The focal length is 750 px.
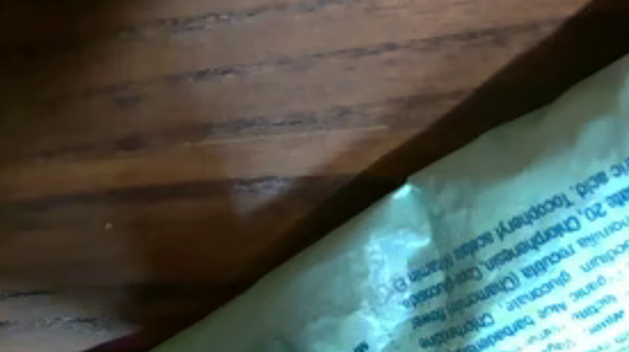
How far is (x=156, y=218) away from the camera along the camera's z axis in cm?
8.5

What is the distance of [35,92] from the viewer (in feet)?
0.24

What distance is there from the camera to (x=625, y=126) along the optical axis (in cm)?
7.8

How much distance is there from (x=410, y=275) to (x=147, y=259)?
0.101ft

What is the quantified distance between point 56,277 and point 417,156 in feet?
0.15

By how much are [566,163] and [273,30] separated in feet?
0.11

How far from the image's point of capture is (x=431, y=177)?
0.283 feet

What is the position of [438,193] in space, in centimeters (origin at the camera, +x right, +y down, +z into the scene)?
(1.4, 0.2, 8.4)

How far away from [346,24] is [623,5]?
0.110 ft

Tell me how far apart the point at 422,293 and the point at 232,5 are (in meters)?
0.04

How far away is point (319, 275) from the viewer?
86mm

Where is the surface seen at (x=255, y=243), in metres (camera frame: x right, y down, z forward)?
(-0.007, 0.008, 0.091)

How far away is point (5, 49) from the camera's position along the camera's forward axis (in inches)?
2.72

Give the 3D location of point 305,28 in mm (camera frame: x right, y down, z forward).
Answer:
(-1, -15, 77)

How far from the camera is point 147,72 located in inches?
2.94

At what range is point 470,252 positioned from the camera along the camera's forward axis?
0.271ft

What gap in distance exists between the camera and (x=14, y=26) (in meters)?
0.07

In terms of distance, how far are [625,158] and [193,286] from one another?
51 mm
